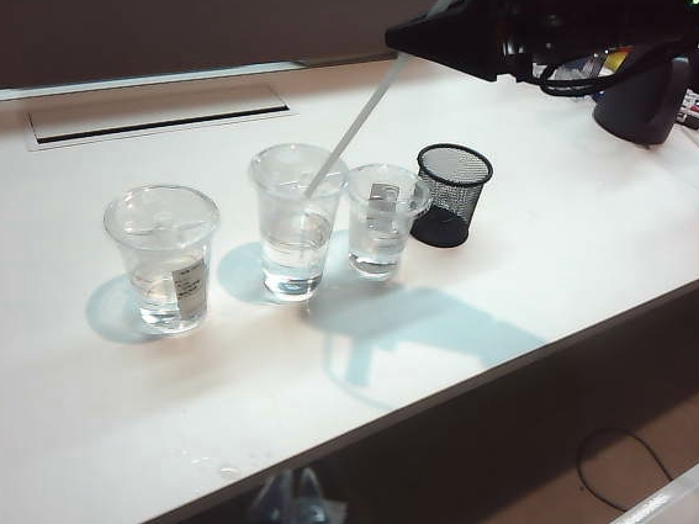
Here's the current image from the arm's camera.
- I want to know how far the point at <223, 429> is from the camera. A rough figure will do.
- ~48 centimeters
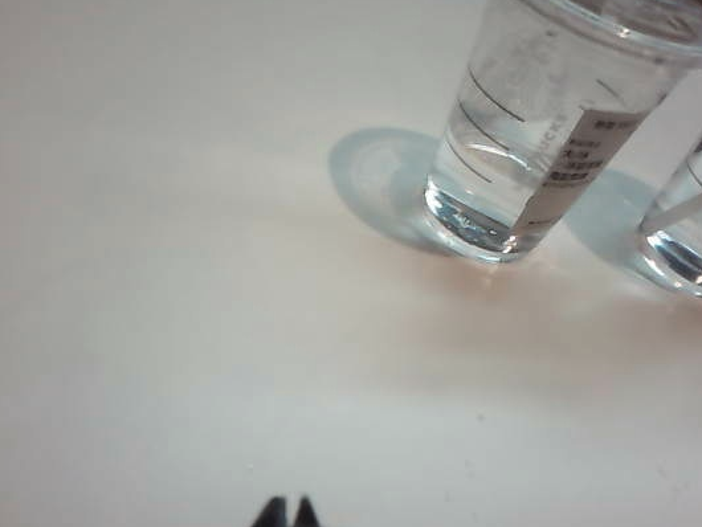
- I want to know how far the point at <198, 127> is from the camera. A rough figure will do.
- ~31 centimeters
